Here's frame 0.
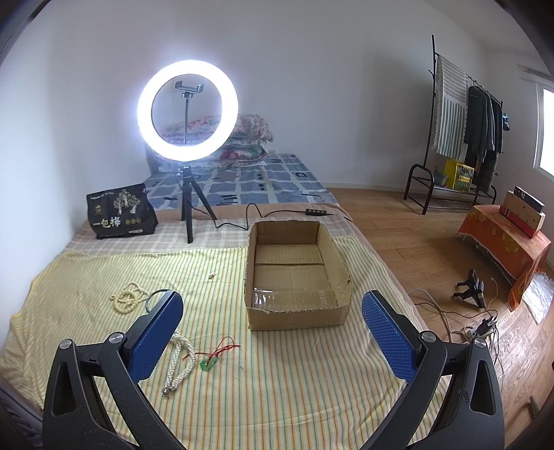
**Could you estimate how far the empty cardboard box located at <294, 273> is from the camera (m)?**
0.4 m

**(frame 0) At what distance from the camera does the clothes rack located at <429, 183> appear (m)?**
1.5 m

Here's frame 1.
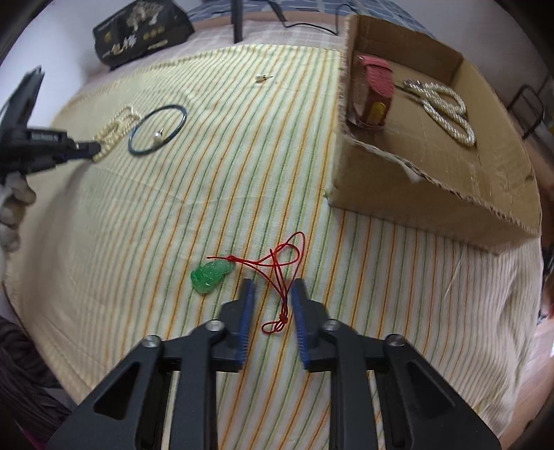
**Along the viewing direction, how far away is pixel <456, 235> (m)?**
0.1 m

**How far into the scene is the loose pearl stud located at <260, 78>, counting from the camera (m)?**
0.2 m

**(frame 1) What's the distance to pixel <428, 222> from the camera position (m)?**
0.1 m

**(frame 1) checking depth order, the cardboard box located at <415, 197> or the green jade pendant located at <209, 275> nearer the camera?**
The cardboard box

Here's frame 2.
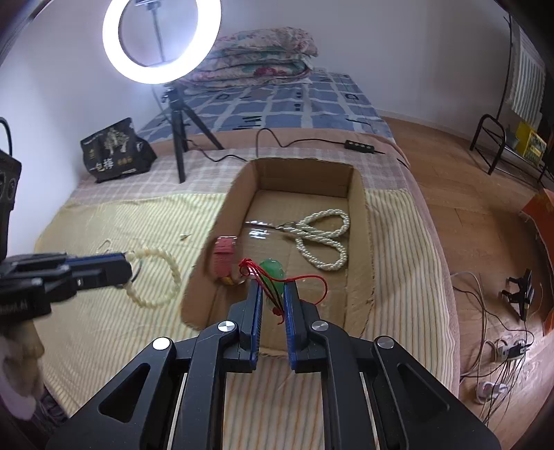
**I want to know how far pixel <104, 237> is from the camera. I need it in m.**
0.3 m

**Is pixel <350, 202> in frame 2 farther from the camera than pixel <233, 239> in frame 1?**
Yes

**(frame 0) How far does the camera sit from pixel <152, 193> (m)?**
0.9 m

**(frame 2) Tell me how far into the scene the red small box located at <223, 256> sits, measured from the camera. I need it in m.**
0.2 m

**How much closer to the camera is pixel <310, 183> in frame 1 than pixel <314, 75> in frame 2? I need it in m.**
0.9 m

